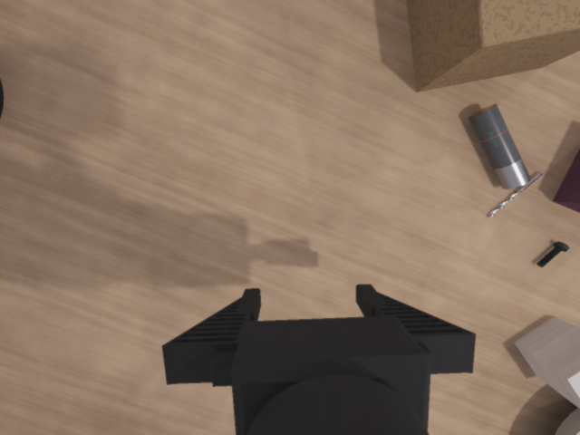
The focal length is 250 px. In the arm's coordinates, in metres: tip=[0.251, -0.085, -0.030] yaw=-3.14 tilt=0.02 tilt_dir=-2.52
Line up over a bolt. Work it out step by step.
Bolt: at (553, 253)
Where the gripper would land: (302, 268)
Gap right in the image ≈ 0.213 m
Gap up in the image ≈ 0.007 m
Image right, in the arm's axes = (cos(yaw), sin(yaw)) = (cos(-3.14), sin(-3.14)) = (-1.000, -0.002)
Image up, in the arm's axes = (-sin(yaw), cos(yaw)) = (0.002, -1.000)
Move = gap right × image right + gap up × image up = 0.213 × (-1.000, -0.002) + 0.007 × (0.002, -1.000) = (-0.213, -0.007) m
Goal = tip + move = (0.251, -0.085) + (-0.213, -0.007) = (0.038, -0.092) m
Distance to move = √((-0.213)² + (-0.007)²) = 0.213 m
Lined up to begin with (within 0.02 m)? 0.213 ≥ 0.02, so no
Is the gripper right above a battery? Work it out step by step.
Battery: at (499, 147)
Where the gripper would land: (302, 268)
Gap right in the image ≈ 0.151 m
Gap up in the image ≈ 0.094 m
Image right, in the arm's axes = (cos(yaw), sin(yaw)) = (cos(-3.14), sin(-3.14)) = (-1.000, -0.002)
Image up, in the arm's axes = (-sin(yaw), cos(yaw)) = (0.002, -1.000)
Move = gap right × image right + gap up × image up = 0.151 × (-1.000, -0.002) + 0.094 × (0.002, -1.000) = (-0.151, -0.094) m
Goal = tip + move = (0.251, -0.085) + (-0.151, -0.094) = (0.100, -0.179) m
Distance to move = √((-0.151)² + (-0.094)²) = 0.178 m
Lined up (within 0.02 m)? 0.178 ≥ 0.02, so no
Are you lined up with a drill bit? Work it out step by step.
Drill bit: at (517, 192)
Where the gripper would land: (302, 268)
Gap right in the image ≈ 0.180 m
Gap up in the image ≈ 0.059 m
Image right, in the arm's axes = (cos(yaw), sin(yaw)) = (cos(-3.14), sin(-3.14)) = (-1.000, -0.002)
Image up, in the arm's axes = (-sin(yaw), cos(yaw)) = (0.002, -1.000)
Move = gap right × image right + gap up × image up = 0.180 × (-1.000, -0.002) + 0.059 × (0.002, -1.000) = (-0.180, -0.059) m
Goal = tip + move = (0.251, -0.085) + (-0.180, -0.059) = (0.071, -0.144) m
Distance to move = √((-0.180)² + (-0.059)²) = 0.189 m
Lined up (within 0.02 m)? 0.189 ≥ 0.02, so no
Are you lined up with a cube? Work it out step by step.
Cube: at (555, 356)
Where the gripper would land: (302, 268)
Gap right in the image ≈ 0.201 m
Gap up in the image ≈ -0.073 m
Image right, in the arm's axes = (cos(yaw), sin(yaw)) = (cos(-3.14), sin(-3.14)) = (-1.000, -0.002)
Image up, in the arm's axes = (-sin(yaw), cos(yaw)) = (0.002, -1.000)
Move = gap right × image right + gap up × image up = 0.201 × (-1.000, -0.002) + (-0.073) × (0.002, -1.000) = (-0.201, 0.073) m
Goal = tip + move = (0.251, -0.085) + (-0.201, 0.073) = (0.050, -0.012) m
Distance to move = √((-0.201)² + 0.073²) = 0.214 m
Lined up (within 0.02 m)? 0.214 ≥ 0.02, so no
